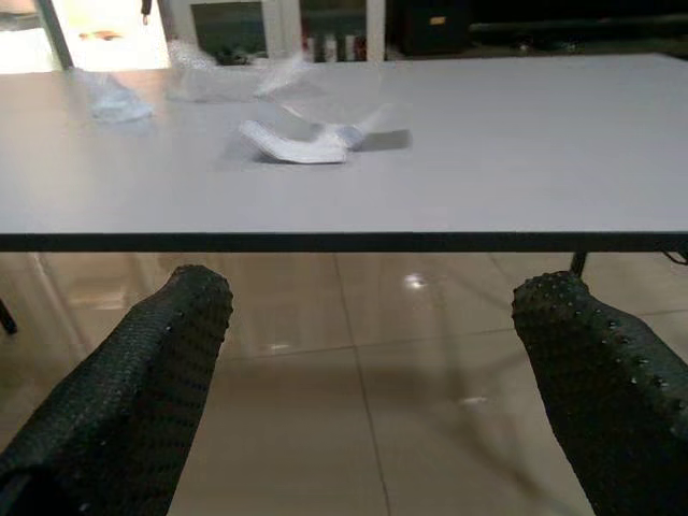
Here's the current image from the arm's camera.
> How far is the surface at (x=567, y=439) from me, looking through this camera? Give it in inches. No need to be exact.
3
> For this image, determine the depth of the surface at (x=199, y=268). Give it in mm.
95
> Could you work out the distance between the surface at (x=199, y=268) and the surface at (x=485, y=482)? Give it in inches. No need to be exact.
36
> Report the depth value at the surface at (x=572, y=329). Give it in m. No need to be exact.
0.08
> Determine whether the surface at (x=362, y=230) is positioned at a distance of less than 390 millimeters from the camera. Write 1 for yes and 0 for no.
1
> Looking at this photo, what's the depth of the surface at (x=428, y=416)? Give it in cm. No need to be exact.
95
